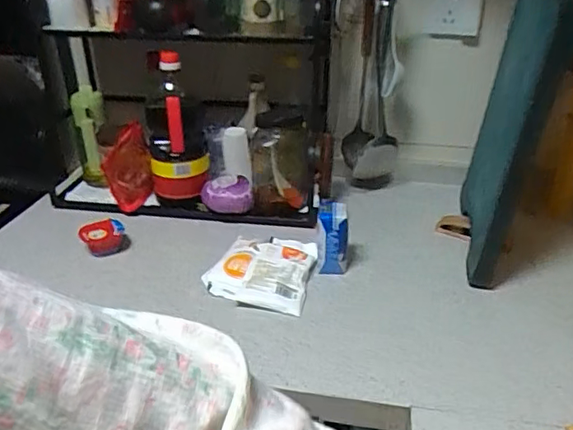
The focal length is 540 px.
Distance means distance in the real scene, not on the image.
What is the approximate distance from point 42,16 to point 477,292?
3.119 feet

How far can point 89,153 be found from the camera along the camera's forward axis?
112.9 cm

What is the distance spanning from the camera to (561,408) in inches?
23.33

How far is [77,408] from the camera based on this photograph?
0.709 ft

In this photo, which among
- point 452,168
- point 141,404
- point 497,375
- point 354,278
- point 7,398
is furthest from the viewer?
point 452,168

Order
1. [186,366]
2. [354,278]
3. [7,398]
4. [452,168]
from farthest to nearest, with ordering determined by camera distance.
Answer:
[452,168], [354,278], [186,366], [7,398]

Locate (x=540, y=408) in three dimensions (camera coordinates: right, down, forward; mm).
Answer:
(286, 218, 595)

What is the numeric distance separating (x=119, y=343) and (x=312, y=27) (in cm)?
86.4

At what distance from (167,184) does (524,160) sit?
0.668 meters

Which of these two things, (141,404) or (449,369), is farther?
(449,369)

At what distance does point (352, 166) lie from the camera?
3.565 feet

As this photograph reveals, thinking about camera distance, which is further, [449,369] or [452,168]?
[452,168]

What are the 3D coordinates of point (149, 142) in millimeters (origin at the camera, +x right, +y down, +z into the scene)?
(-263, -140, 1037)

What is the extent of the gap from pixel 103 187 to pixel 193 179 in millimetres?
243

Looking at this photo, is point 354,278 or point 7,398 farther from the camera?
point 354,278

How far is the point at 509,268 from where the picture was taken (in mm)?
861

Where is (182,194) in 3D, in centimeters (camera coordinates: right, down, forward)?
(-20.1, -3.9, 104.0)

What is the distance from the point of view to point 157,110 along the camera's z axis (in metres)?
1.036

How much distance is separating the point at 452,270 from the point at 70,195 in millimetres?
800

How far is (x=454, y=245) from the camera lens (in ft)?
3.001

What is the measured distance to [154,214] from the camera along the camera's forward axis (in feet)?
3.463

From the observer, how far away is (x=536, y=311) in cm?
75.8

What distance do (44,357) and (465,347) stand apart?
595 millimetres
